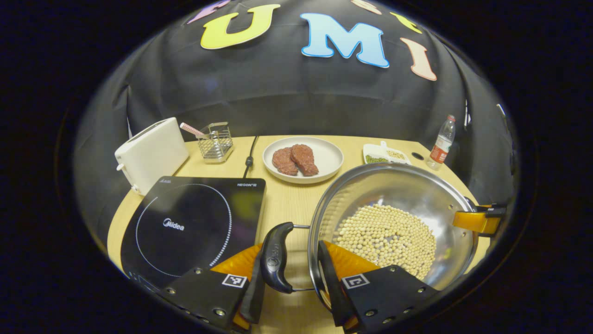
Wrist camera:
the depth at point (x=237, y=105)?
51.2 cm
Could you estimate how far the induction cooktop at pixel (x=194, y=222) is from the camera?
18.2 cm
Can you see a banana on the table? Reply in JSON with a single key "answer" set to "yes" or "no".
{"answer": "no"}
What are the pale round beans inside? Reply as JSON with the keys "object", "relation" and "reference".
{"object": "pale round beans", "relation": "in", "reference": "shiny metal pan"}
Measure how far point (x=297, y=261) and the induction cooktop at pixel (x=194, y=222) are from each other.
17.8 cm
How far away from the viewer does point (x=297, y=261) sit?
19.3 cm
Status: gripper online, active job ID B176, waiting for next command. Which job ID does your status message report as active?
B176
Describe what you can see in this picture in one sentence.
A wooden table in front of a black curtain with colourful letters holds a black cooktop, a white toaster, a wire basket, a plate of brown-red patties, a bottle, and a metal pan of pale round beans, with gripper jaws in the foreground.
